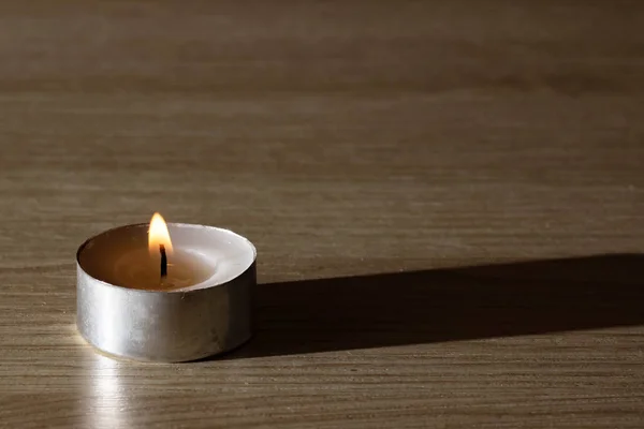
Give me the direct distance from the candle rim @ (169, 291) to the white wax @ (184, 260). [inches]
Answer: 1.1 in
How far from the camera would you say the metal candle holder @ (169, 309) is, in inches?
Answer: 13.1 in
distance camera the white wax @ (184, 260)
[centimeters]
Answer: 36.3 cm
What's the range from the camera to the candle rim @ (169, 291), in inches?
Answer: 13.2 in
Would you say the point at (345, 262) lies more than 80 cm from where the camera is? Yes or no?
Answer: no
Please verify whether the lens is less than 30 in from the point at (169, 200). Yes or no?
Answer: yes
